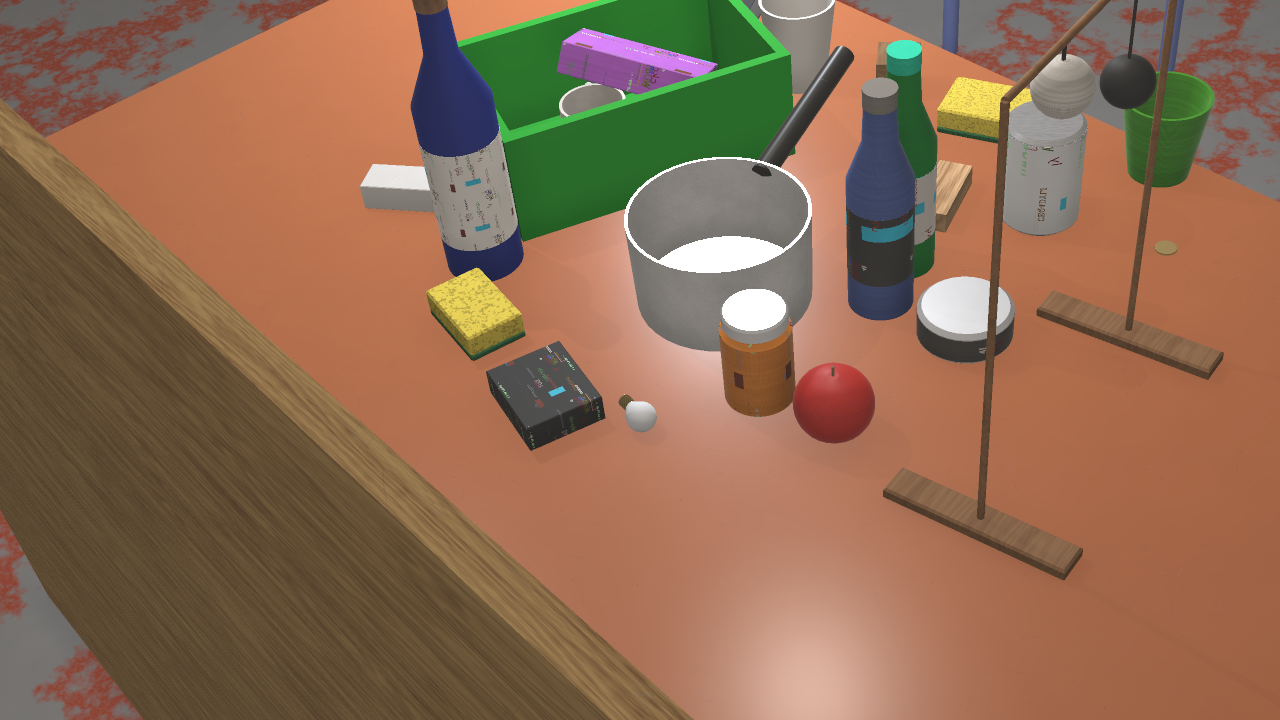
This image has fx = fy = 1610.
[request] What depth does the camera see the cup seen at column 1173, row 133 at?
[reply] 1.51 m
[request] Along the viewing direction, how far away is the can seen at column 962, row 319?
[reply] 1.40 m
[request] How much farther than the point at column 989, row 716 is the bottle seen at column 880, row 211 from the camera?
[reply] 0.23 m
